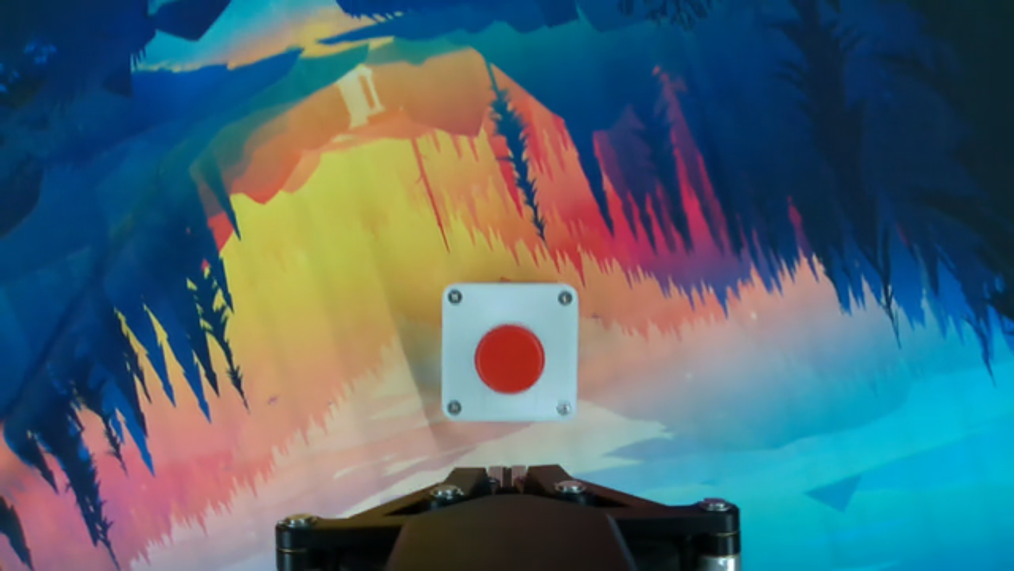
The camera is 438 mm above the tabletop.
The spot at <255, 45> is 0 mm above the tabletop.
